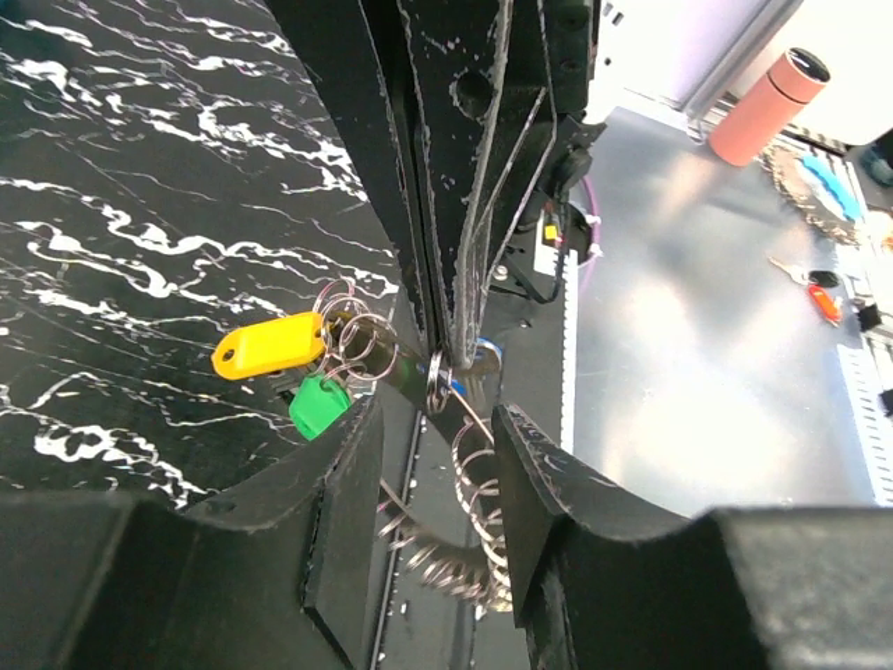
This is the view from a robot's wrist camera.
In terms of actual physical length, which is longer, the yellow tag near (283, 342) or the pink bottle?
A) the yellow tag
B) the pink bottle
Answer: B)
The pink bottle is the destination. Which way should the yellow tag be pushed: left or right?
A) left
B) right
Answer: B)
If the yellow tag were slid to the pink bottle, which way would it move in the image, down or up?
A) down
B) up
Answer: B)
